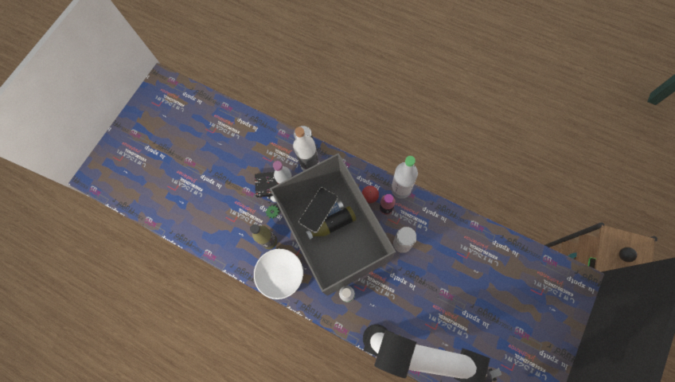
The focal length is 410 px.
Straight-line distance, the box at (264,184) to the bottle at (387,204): 0.48 m.
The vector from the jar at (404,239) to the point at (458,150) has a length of 1.41 m.
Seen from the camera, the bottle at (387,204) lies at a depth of 1.45 m.
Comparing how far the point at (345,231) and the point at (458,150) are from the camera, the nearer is the point at (345,231).
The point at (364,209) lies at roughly 1.44 m from the camera.
